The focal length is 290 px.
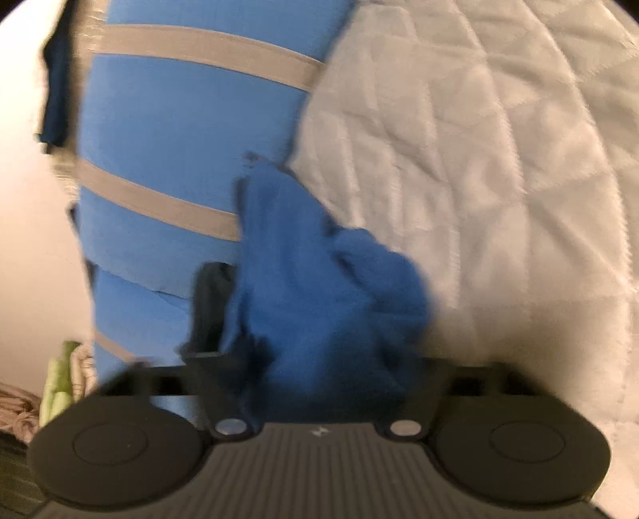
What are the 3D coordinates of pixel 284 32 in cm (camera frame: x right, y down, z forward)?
(-3.6, -25.5, 24.4)

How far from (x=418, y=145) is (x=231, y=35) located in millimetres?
250

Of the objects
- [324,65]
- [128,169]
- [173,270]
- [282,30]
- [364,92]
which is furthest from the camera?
[173,270]

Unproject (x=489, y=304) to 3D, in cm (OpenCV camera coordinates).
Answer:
(7.4, 1.5, 11.2)

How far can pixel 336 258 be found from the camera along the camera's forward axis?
157mm

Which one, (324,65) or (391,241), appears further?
(324,65)

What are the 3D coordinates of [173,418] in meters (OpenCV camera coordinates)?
(-0.032, 0.033, 0.055)

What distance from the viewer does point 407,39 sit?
15.7cm

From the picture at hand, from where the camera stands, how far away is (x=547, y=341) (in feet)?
0.27

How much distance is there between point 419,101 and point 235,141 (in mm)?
232

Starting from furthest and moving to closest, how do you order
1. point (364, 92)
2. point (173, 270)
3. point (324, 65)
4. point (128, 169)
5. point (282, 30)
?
point (173, 270) → point (128, 169) → point (324, 65) → point (282, 30) → point (364, 92)

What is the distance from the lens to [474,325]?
0.388 ft

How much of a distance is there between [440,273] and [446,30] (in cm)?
15.4

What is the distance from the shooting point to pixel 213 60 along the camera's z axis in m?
0.25

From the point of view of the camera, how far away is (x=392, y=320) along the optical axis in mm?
131

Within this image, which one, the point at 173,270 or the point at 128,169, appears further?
the point at 173,270

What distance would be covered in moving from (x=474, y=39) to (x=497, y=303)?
144mm

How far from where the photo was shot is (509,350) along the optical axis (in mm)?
98

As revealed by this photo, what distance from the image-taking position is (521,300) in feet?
0.31

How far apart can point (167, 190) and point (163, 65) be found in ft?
0.54

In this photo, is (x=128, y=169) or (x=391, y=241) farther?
(x=128, y=169)

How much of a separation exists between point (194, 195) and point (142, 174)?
0.08m

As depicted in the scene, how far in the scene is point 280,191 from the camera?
7.80 inches
